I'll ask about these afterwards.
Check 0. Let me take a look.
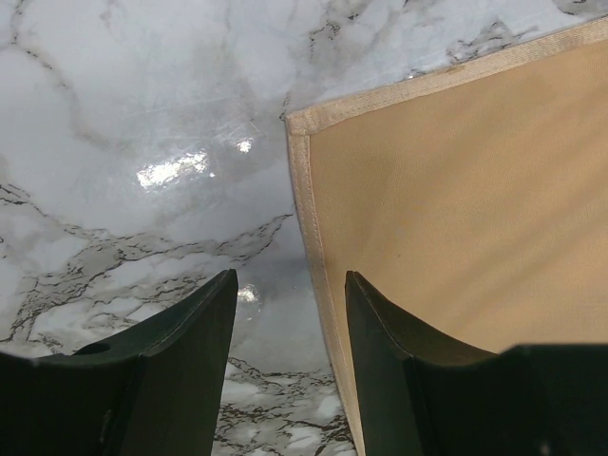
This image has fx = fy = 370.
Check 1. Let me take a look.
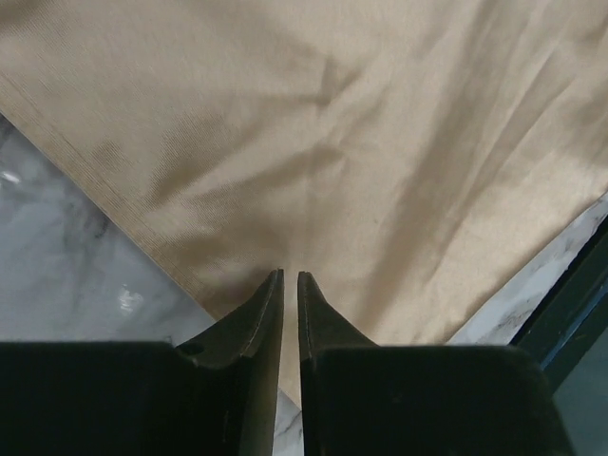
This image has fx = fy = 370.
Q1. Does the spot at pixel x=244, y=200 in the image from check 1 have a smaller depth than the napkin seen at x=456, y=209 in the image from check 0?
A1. yes

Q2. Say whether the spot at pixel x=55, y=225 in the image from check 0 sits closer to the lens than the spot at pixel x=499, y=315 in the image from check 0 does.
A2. yes

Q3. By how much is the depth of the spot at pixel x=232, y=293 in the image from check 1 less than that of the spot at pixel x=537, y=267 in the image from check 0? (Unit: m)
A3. 0.025 m

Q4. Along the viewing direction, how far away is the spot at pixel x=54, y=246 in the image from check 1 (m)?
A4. 0.118 m

